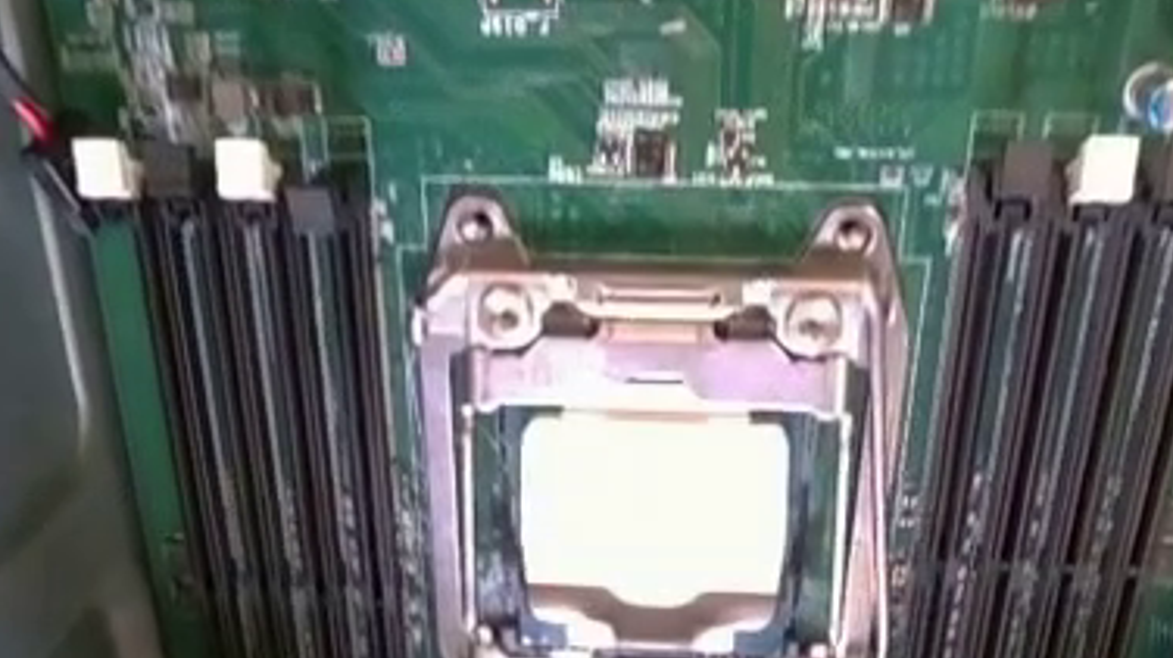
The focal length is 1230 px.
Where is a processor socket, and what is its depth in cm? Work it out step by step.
Pixel: (659, 431)
Edges: (430, 462), (891, 477)
Size in the image = sqrt((891 - 430)^2 + (477 - 462)^2) = 461 px
True size: about 7.5 cm
Depth = focal length * true size / size in the image = 1230 * 7.5 / 461 = 20.0 cm
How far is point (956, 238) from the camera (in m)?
0.181
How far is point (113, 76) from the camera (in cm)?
18.4
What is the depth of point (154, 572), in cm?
22.6
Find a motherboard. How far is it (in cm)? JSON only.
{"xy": [803, 297], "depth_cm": 18.2}
